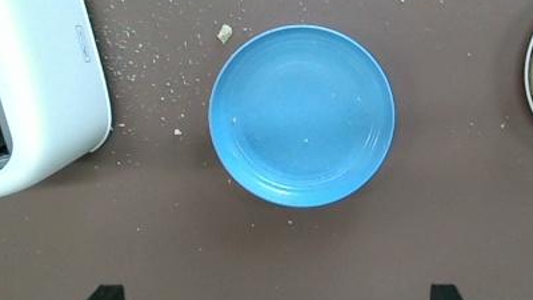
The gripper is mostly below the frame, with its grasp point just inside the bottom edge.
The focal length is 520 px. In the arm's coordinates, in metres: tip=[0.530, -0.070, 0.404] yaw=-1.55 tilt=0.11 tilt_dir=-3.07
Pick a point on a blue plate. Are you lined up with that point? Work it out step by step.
Blue plate: pixel (301, 116)
Going straight down, the gripper lands at: (300, 84)
Offset right in the image ≈ 0.001 m
Offset up in the image ≈ -0.036 m
Image right, in the arm's axes = (cos(yaw), sin(yaw)) = (cos(-1.55), sin(-1.55)) = (0.021, -1.000)
Image up, in the arm's axes = (-sin(yaw), cos(yaw)) = (1.000, 0.021)
Move = offset right × image right + offset up × image up = 0.001 × (0.021, -1.000) + (-0.036) × (1.000, 0.021) = (-0.036, -0.002) m
Goal = tip + move = (0.530, -0.070) + (-0.036, -0.002) = (0.494, -0.072) m
Length of the move = √((-0.036)² + (-0.002)²) = 0.036 m
Lined up (within 0.02 m)? 0.036 ≥ 0.02, so no
